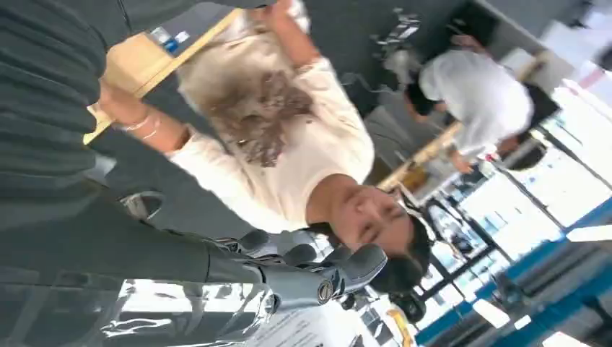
the spot at pixel (x=312, y=178) depth:
69.7cm
sensor-to-spot at pixel (x=318, y=174) distance:
69.9cm
true distance the spot at pixel (x=312, y=178) to the spot at pixel (x=318, y=174):
1.7cm
